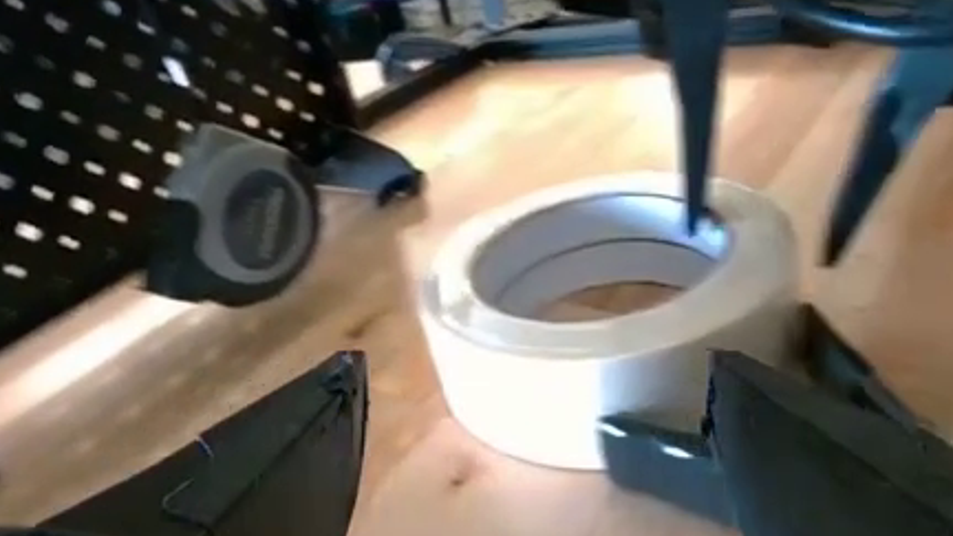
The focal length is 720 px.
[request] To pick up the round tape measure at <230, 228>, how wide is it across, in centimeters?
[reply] 5.8
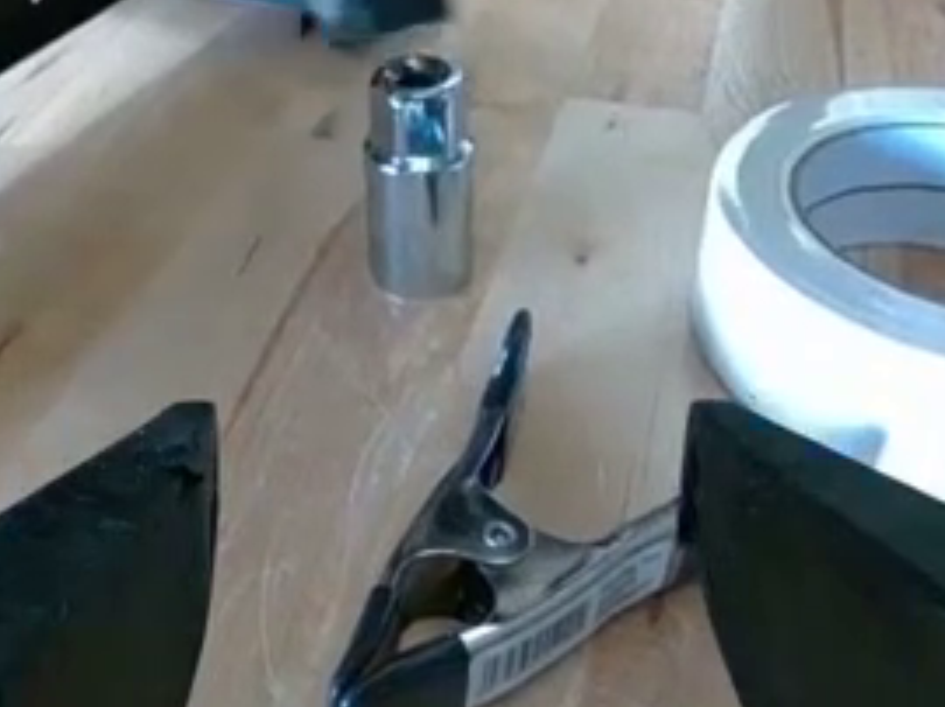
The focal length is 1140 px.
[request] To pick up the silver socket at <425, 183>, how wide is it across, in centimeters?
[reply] 2.6
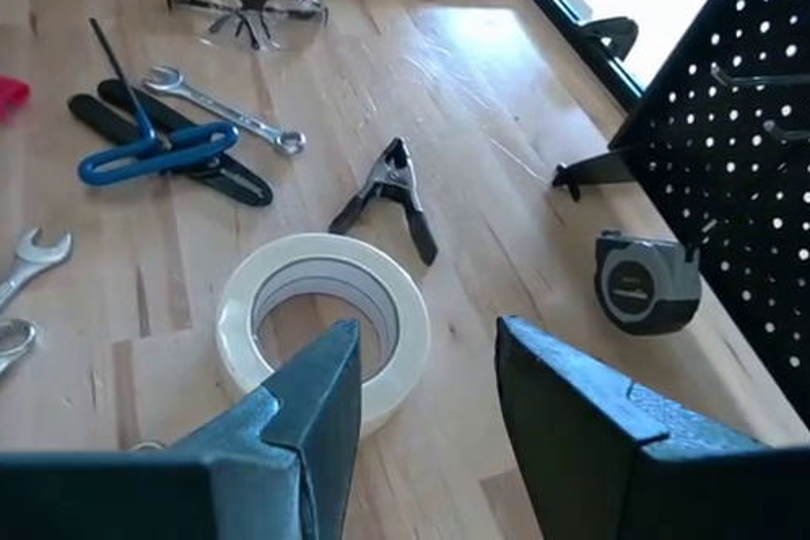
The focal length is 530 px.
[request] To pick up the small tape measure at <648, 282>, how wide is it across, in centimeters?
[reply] 6.3
